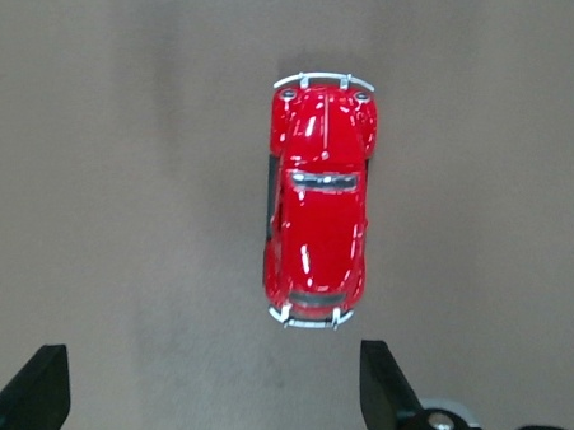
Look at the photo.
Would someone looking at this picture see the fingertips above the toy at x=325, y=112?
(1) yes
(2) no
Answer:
(2)
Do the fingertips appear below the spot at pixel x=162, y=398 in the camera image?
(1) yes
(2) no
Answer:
(2)
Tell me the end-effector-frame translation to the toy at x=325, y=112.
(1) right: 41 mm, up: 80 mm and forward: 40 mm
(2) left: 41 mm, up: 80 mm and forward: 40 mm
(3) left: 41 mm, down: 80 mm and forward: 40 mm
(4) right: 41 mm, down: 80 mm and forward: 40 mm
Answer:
(1)
